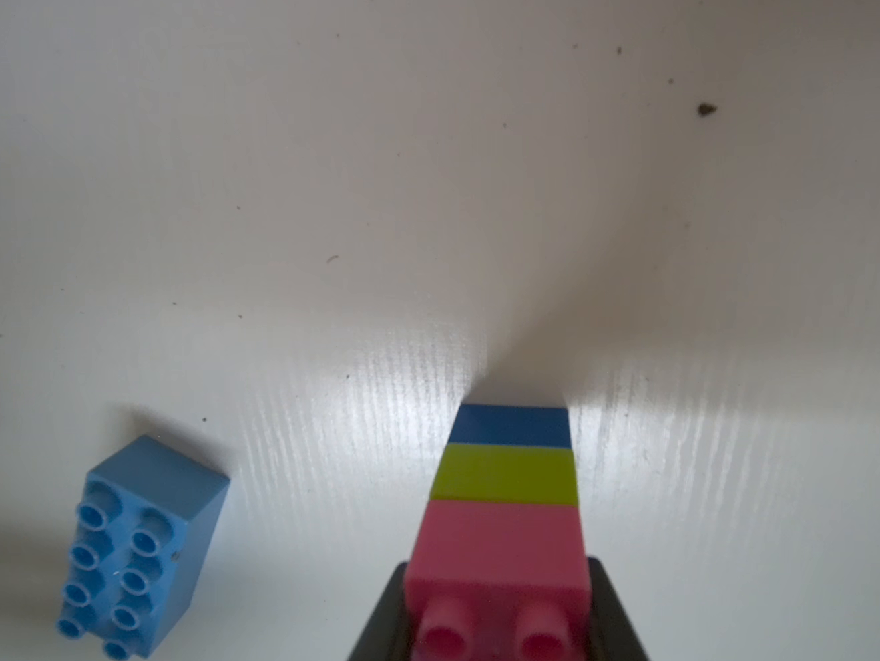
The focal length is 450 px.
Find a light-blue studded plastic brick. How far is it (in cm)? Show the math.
Location: (153, 498)
Endpoints: (103, 645), (169, 448)
Size in pixels = √((169 − 103)² + (645 − 448)²) = 208 px
Actual size ≈ 6.6 cm
Distance from the camera = focal length × actual size ÷ size in pixels = 450 × 6.6 ÷ 208 = 14.3 cm
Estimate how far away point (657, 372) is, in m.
0.12
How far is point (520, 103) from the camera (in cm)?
10.7
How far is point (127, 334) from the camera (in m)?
0.13
